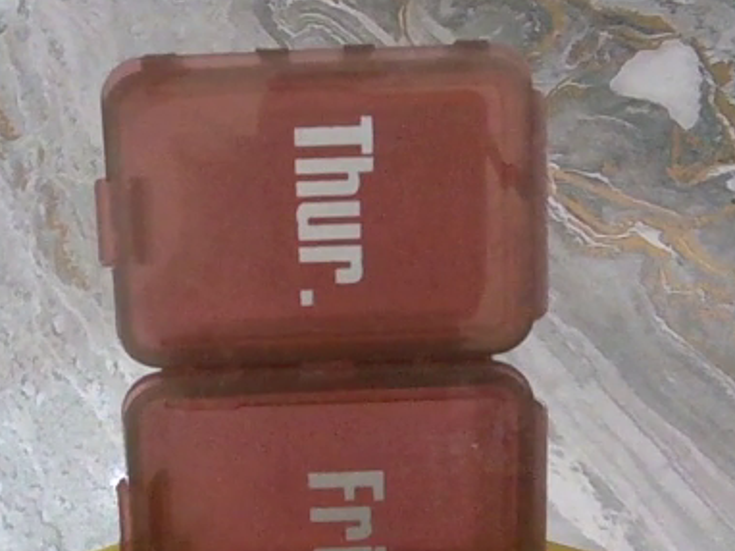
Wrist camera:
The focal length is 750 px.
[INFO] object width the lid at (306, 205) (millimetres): 27
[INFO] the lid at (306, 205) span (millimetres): 40
